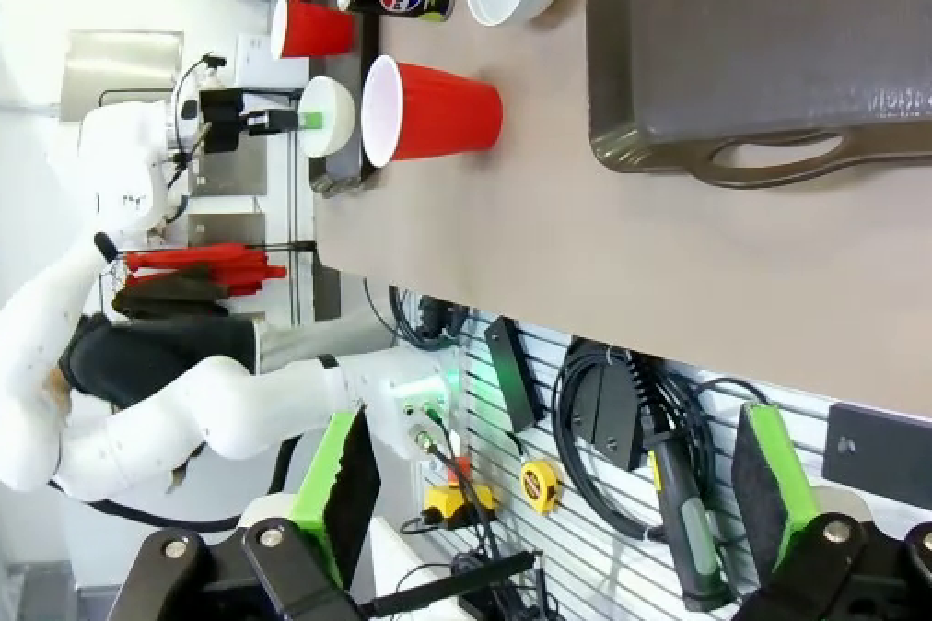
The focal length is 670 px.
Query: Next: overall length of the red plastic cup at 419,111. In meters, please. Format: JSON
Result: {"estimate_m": 0.131}
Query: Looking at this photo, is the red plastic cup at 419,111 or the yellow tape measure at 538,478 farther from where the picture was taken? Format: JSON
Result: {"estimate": "yellow tape measure"}
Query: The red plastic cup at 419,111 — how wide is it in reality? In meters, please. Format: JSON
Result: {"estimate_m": 0.078}
